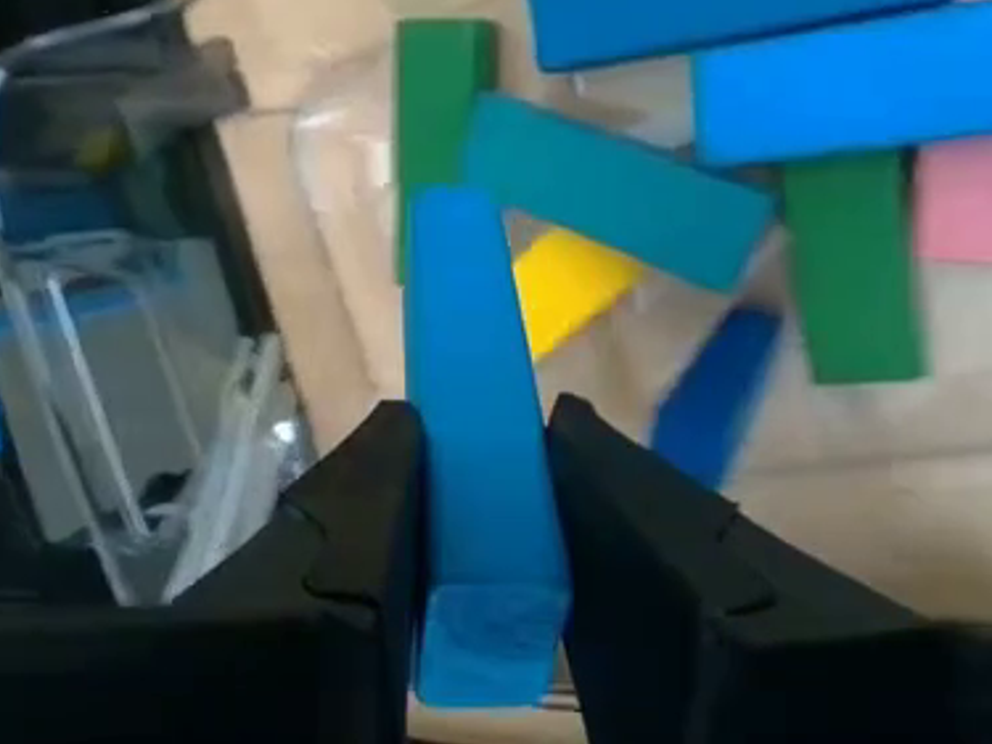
Between the green block at pixel [842, 194] and the yellow block at pixel [572, 276], the one lying at greater depth is the yellow block.
The distance from the blue bar at pixel [591, 181] to the yellow block at pixel [572, 276] is 3 centimetres.
The length of the blue bar at pixel [591, 181] is about 8 centimetres.
The distance from the camera to the blue bar at pixel [591, 181] is 21 centimetres.
